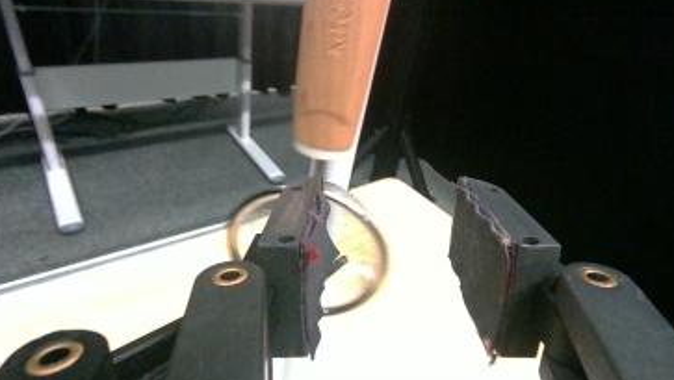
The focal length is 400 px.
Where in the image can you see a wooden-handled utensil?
(340,60)

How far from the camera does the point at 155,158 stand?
1694 millimetres

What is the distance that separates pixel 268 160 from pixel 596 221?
1.257m

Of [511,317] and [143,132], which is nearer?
[511,317]

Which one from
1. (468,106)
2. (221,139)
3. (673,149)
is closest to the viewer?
(673,149)

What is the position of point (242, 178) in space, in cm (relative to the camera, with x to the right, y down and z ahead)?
(-38.7, -4.5, 167.6)

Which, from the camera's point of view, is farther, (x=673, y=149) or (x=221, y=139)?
(x=221, y=139)

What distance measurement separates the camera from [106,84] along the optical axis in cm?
148.8

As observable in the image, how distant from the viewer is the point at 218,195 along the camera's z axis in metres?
1.562

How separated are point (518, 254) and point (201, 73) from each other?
5.763 ft

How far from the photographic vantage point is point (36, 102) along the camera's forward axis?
1.365 meters

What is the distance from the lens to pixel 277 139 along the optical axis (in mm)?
1966

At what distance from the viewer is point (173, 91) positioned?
1.635 m

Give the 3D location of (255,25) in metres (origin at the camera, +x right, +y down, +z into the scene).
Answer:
(-0.411, -0.835, 2.068)

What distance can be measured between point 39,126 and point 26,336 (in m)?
1.296

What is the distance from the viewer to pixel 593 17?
86.7cm

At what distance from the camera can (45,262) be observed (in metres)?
1.187

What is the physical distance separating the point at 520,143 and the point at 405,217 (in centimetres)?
60.5
